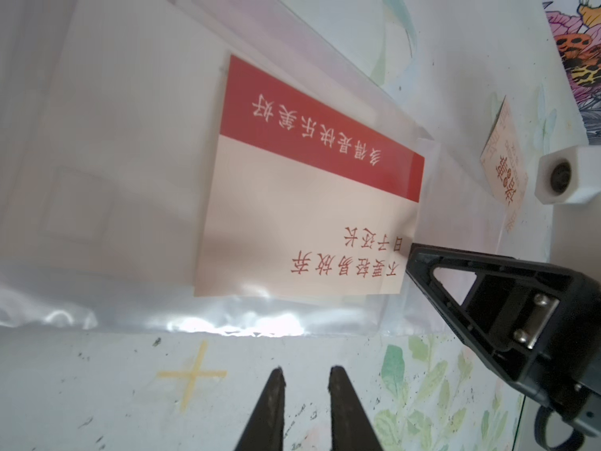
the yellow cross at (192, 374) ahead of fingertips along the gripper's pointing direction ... 0.024 metres
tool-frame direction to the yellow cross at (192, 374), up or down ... down
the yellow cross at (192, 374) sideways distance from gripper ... left 0.057 metres
